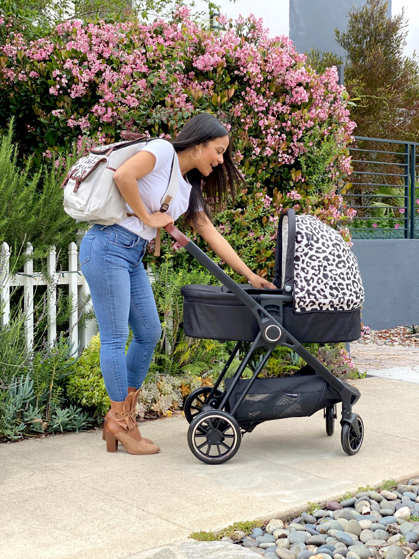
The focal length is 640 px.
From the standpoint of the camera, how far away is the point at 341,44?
590 inches

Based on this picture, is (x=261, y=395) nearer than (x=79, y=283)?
Yes

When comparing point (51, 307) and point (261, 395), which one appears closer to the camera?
point (261, 395)

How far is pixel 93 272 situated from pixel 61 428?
1.12 metres

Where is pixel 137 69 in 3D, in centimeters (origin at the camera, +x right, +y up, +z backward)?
(-52, 151, -461)

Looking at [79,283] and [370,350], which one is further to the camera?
[370,350]

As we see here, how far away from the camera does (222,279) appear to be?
3189 millimetres

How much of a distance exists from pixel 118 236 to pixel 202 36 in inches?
90.6

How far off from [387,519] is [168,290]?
2.33m

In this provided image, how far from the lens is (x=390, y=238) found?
9195mm

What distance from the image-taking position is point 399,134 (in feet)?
49.1

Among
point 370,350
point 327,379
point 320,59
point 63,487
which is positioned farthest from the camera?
point 320,59

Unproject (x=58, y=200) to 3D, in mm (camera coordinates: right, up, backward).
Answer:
(-1009, 528, -4285)

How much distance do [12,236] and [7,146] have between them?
62cm

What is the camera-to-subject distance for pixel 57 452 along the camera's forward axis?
342 centimetres

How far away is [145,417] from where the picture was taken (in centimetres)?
418

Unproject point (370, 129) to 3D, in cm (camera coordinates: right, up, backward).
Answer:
(364, 339, -1452)

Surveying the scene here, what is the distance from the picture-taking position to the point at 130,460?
3.31 metres

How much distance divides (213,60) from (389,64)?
1125 centimetres

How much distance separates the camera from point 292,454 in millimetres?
3496

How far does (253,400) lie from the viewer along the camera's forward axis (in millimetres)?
3340

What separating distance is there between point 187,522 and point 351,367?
3.30 m

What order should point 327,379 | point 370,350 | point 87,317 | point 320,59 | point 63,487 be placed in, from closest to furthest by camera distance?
point 63,487 < point 327,379 < point 87,317 < point 370,350 < point 320,59
